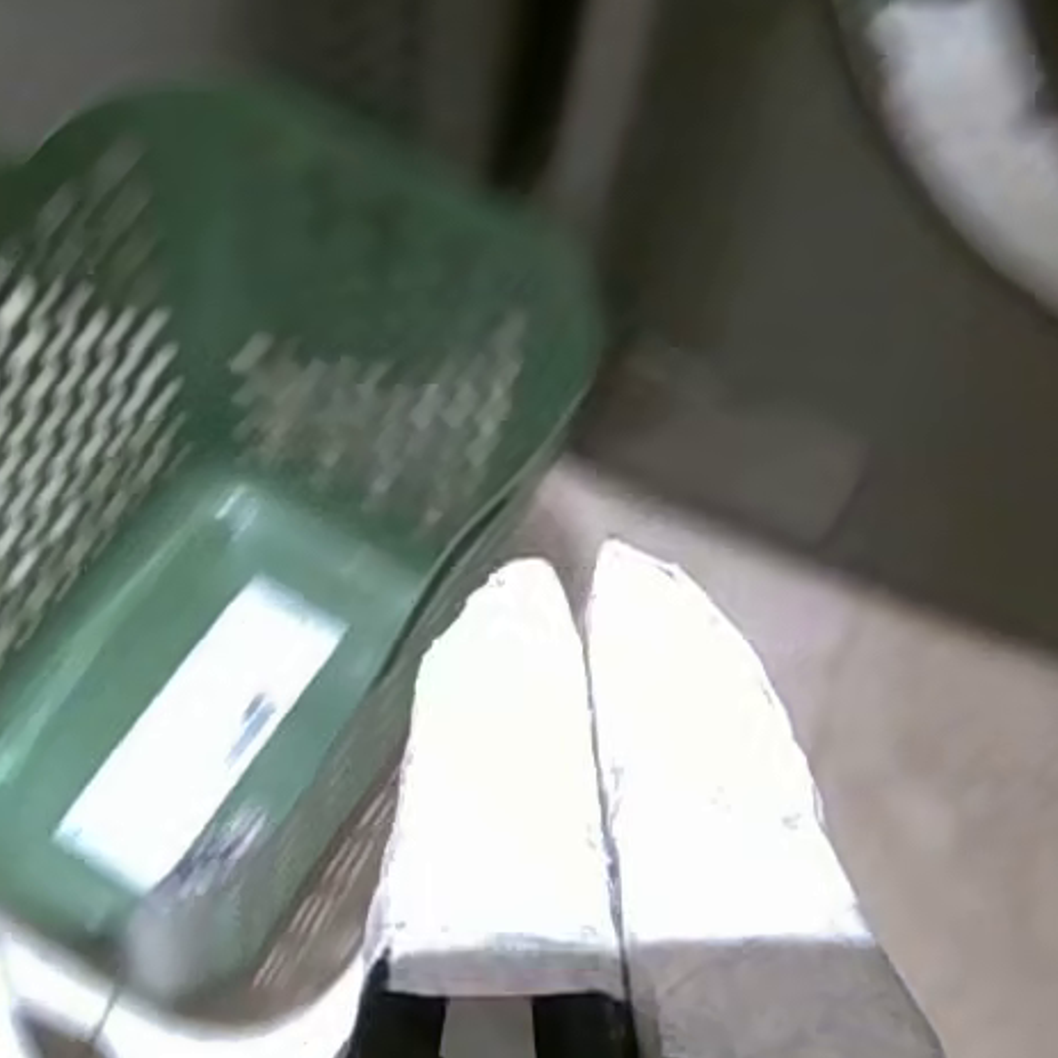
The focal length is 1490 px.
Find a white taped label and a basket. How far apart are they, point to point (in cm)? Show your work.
White taped label: at (181, 757), depth ≈ 90.2 cm
Basket: at (69, 570), depth ≈ 89.4 cm
Offset in the image plane ≈ 13.1 cm
Depth offset = 90.2 − 89.4 = 0.8 cm
Distance = √(offset in the image plane² + depth offset²) = √(13.1² + 0.8²) = 13.1 cm
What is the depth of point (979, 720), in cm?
95.7
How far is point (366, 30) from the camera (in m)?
0.762
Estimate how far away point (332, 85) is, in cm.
80.1
